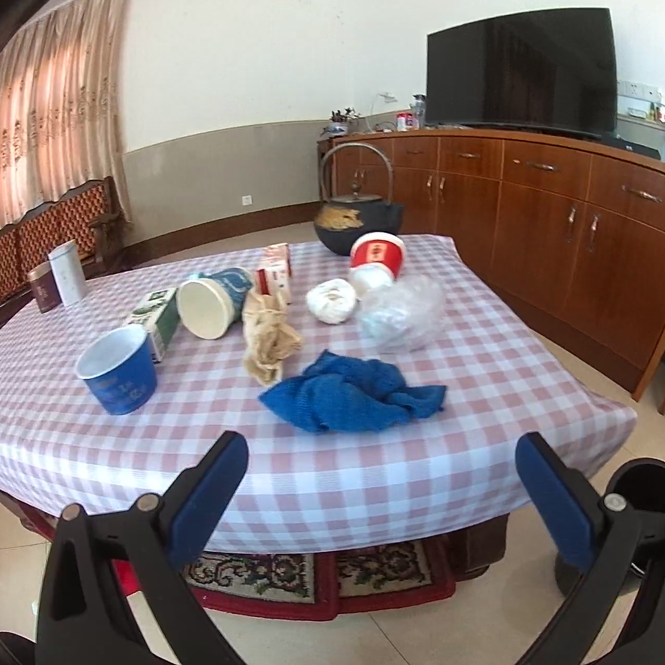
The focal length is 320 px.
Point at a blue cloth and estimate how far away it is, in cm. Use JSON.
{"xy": [339, 393], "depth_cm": 19.1}
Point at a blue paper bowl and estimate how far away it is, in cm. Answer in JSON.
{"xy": [116, 369], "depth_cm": 19.4}
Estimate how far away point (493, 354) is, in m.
0.29
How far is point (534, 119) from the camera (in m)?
1.04
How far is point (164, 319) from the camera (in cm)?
30.4
